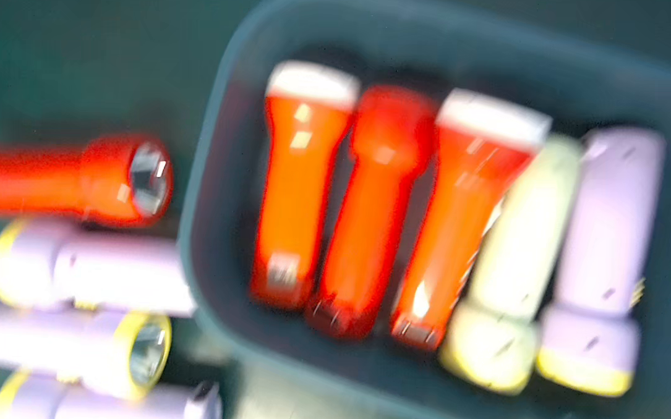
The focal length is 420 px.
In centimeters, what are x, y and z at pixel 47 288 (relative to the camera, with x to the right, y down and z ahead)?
(-16.6, 4.4, 23.7)

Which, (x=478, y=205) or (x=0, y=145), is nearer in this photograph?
(x=478, y=205)

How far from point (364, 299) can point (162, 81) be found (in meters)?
0.183

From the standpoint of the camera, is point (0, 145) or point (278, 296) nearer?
point (278, 296)

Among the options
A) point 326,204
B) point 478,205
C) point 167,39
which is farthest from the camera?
point 167,39

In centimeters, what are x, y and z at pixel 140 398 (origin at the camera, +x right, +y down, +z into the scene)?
(-11.4, 10.4, 23.4)

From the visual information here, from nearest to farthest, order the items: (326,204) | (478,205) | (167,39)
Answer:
(478,205)
(326,204)
(167,39)

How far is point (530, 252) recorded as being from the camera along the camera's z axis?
0.723ft

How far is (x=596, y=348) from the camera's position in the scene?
20.8cm

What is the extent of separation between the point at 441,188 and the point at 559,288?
0.088m

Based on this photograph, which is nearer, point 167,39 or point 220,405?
point 220,405

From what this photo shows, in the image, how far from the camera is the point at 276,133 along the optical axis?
0.224 m

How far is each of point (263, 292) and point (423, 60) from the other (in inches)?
5.74

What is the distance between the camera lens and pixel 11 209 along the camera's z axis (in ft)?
0.806

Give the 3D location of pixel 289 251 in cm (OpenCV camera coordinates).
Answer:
(-2.5, 2.2, 22.5)

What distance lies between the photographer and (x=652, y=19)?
0.822 feet

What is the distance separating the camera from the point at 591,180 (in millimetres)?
222

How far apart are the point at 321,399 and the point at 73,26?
0.276 m

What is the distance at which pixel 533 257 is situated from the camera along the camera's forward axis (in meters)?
0.221

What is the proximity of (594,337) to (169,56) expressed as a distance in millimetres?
291

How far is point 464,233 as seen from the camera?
209 millimetres

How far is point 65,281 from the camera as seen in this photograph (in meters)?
0.238

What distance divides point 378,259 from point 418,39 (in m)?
0.105
